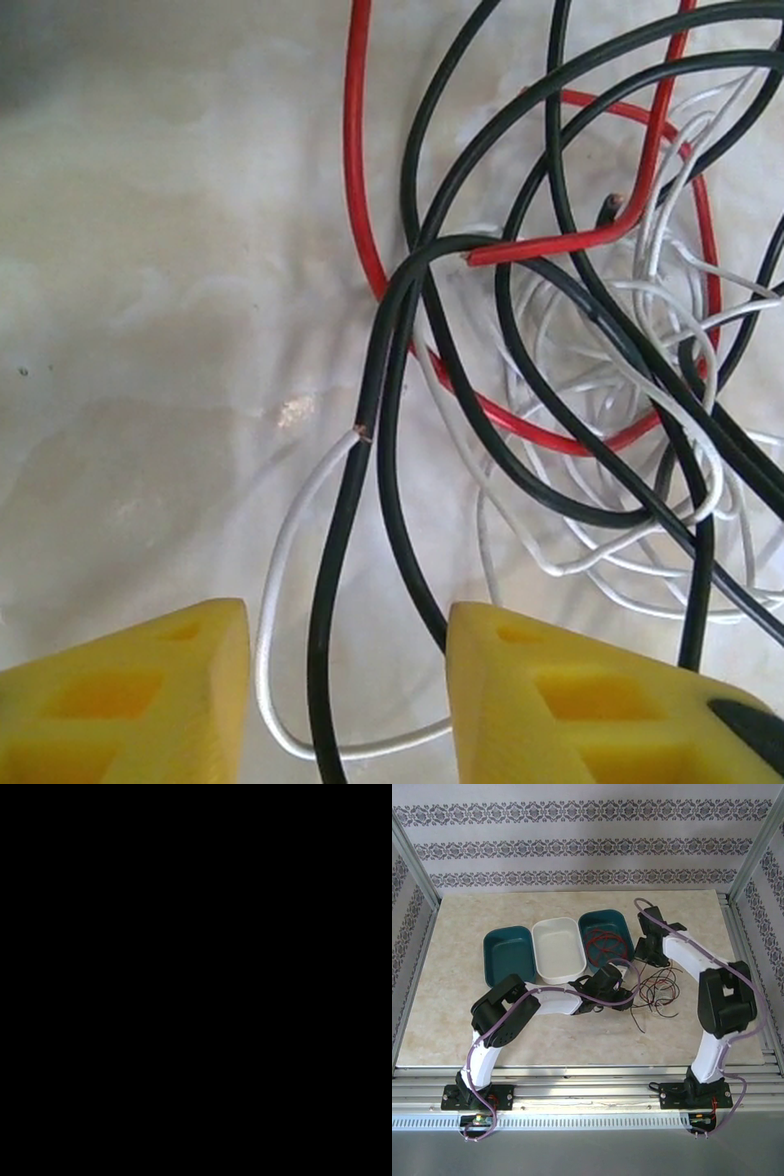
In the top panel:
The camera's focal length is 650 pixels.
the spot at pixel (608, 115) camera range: 180 mm
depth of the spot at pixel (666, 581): 153 mm
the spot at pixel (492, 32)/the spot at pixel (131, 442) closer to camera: The spot at pixel (131, 442)
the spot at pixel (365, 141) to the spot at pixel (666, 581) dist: 120 mm
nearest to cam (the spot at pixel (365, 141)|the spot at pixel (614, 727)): The spot at pixel (614, 727)
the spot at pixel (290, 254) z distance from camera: 121 mm
